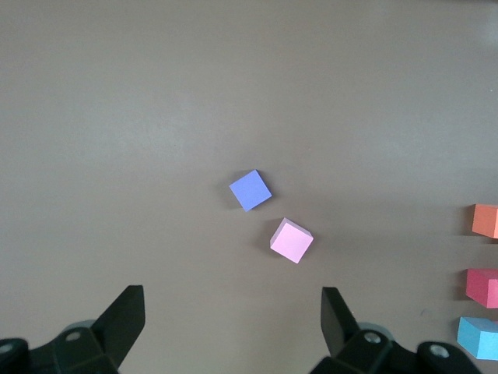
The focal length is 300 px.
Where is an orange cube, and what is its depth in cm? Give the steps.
Pixel: (486, 220)
Edges: (484, 204), (484, 235)
Size in the image = 235 - 204 = 31 px
Actual size ≈ 6.4 cm
Distance = focal length · actual size / size in the image = 300 · 6.4 / 31 = 61.9 cm
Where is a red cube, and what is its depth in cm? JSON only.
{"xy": [482, 286], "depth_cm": 60.7}
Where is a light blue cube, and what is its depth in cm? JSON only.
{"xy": [478, 337], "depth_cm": 60.8}
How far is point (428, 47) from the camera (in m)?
0.618
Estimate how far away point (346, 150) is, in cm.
63.6
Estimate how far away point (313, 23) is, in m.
0.614
